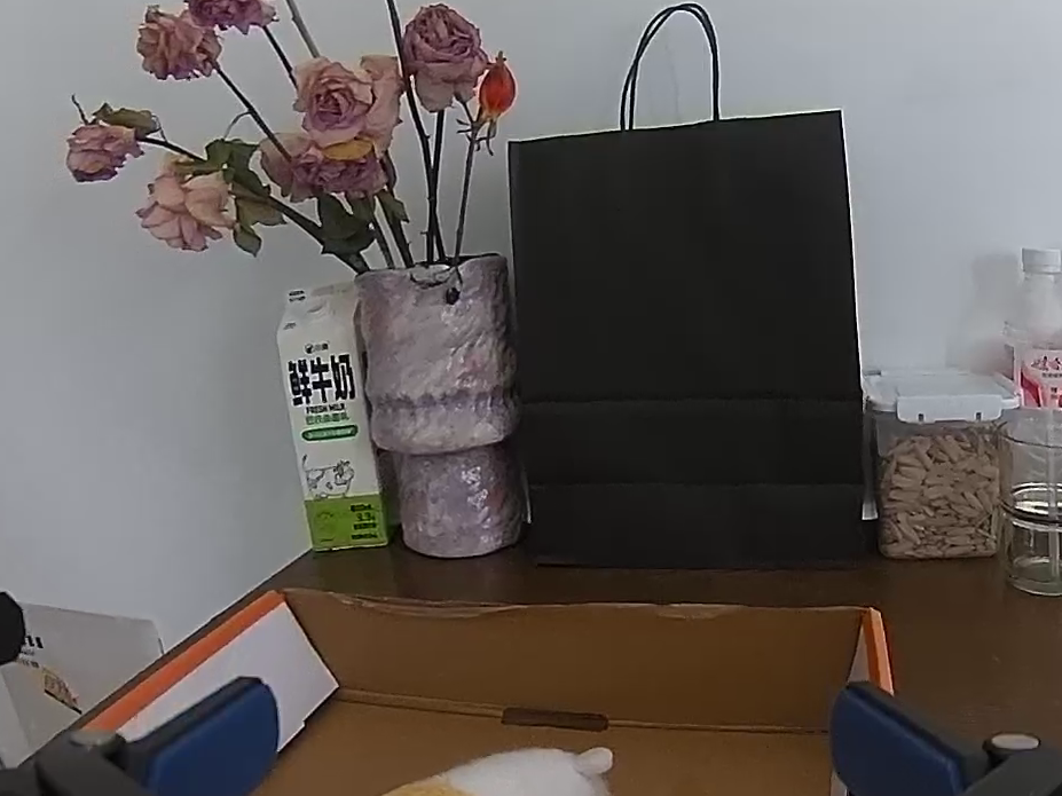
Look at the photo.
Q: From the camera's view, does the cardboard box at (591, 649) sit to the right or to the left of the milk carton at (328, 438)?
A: Right.
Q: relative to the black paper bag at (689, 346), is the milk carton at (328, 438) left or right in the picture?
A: Left.
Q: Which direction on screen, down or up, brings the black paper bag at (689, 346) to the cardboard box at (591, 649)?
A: Down.
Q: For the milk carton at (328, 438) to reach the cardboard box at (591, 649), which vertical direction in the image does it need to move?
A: Down.
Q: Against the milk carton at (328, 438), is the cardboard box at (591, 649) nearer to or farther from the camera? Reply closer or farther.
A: Closer.
